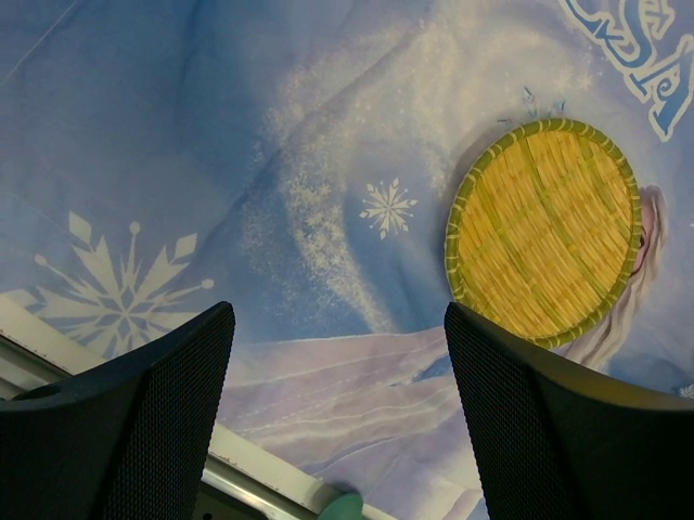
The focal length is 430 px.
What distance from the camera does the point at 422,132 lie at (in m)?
0.299

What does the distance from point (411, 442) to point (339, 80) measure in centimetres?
27.8

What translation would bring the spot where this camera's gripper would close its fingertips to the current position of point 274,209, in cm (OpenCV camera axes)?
(-4.5, -5.3, 13.1)

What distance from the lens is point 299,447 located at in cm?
31.7

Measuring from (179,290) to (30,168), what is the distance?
107 mm

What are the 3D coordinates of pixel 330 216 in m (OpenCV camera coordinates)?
(-0.012, -0.032, 0.292)

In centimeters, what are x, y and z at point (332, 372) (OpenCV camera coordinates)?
(-1.2, 8.1, 31.3)

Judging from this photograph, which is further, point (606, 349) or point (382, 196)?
point (606, 349)

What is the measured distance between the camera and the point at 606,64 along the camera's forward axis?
12.99 inches

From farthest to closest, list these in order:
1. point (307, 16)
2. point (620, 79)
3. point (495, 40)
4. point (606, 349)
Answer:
point (606, 349) → point (620, 79) → point (495, 40) → point (307, 16)

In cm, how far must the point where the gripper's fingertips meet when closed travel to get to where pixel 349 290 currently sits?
15.6

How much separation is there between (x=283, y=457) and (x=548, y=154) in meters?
0.301

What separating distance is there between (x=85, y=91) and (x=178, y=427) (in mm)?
224

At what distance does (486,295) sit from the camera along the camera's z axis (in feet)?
1.064

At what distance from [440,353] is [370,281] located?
8.5 cm

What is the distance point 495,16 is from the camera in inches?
11.77

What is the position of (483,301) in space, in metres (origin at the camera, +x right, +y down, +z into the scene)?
(0.103, 0.030, 0.324)

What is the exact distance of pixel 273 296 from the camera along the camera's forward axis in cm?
29.1

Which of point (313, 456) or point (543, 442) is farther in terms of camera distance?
point (313, 456)

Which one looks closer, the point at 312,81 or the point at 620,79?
the point at 312,81

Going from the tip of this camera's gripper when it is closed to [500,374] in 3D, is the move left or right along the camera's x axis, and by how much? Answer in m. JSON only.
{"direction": "right", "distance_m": 0.041}

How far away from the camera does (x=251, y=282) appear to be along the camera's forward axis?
28.5 cm

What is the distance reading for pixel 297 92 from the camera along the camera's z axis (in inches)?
10.68

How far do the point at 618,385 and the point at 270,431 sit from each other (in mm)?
271

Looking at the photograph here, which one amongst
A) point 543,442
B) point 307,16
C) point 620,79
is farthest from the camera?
point 620,79

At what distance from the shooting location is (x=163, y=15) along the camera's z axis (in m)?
0.244

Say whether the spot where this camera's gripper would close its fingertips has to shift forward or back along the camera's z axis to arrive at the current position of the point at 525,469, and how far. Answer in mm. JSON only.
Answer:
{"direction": "back", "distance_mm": 59}
